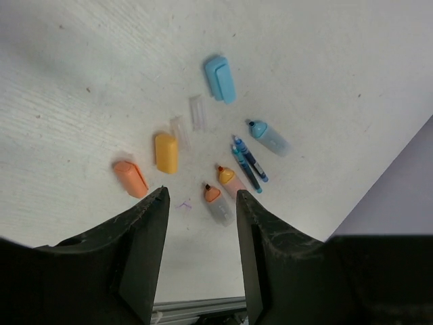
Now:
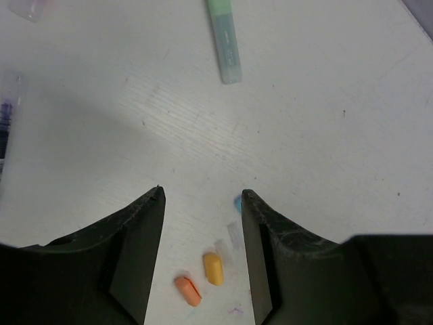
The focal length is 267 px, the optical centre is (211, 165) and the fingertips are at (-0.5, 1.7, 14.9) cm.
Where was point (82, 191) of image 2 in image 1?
out of view
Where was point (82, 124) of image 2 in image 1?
out of view
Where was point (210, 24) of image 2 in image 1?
out of view
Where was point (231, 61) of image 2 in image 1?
out of view
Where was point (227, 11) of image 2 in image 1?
out of view
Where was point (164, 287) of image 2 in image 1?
[99, 173]
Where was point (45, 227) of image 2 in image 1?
out of view
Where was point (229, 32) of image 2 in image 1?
out of view
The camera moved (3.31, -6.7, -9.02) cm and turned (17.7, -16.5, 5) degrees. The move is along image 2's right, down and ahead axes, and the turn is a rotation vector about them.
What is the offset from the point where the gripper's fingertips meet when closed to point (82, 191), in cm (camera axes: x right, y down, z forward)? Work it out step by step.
Match in image 1: out of view, so can't triangulate
Depth by eye: about 29.3 cm
Right of the camera: about -14.3 cm
Down from the camera: about 3.0 cm
From the fingertips = (right, down, depth) - fingertips = (-14.3, 3.0, 29.3) - (-0.5, 1.7, 14.9) = (-13.8, 1.3, 14.4) cm
Between the fingers? no
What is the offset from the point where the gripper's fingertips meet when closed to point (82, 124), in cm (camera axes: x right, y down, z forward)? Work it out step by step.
Match in image 1: out of view, so can't triangulate
Depth by eye: about 27.7 cm
Right of the camera: about -13.6 cm
Down from the camera: about -4.3 cm
From the fingertips = (right, down, depth) - fingertips = (-13.6, -4.3, 27.7) - (-0.5, 1.7, 14.9) = (-13.1, -6.0, 12.8) cm
Between the fingers? no
